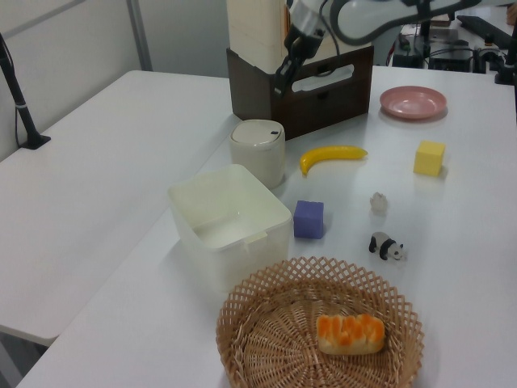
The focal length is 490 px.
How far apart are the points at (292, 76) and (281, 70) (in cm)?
4.8
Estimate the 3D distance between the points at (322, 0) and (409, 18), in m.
0.186
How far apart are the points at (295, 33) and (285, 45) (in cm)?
3.9
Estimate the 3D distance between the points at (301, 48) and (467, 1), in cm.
33.2
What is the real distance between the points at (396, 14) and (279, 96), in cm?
35.5
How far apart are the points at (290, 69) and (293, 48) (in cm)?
4.6
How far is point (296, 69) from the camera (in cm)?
107.4
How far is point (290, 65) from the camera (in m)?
1.053
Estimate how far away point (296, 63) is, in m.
1.070
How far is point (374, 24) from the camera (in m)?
0.859
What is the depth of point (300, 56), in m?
1.040
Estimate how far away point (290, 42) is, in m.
1.032
